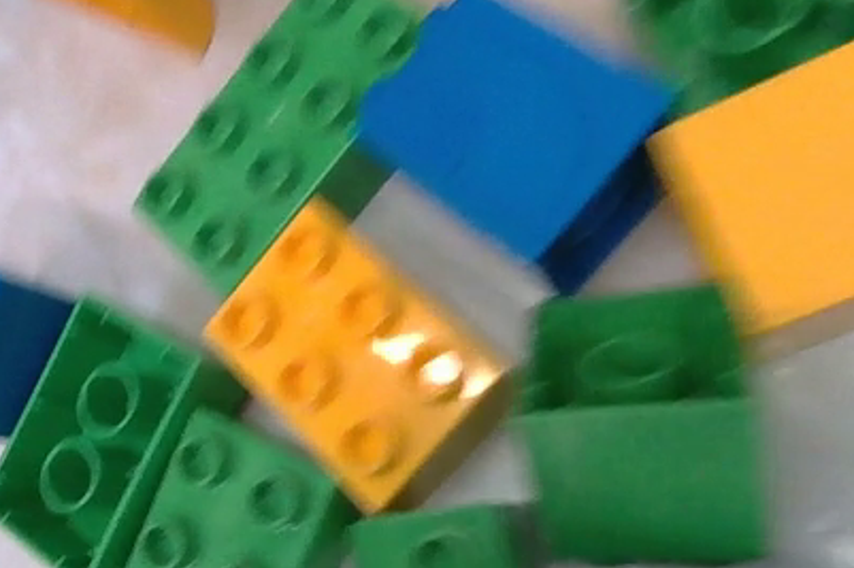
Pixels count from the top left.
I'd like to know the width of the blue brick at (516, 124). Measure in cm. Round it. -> About 3 centimeters.
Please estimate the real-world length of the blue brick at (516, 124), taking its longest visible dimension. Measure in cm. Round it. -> About 5 centimeters.
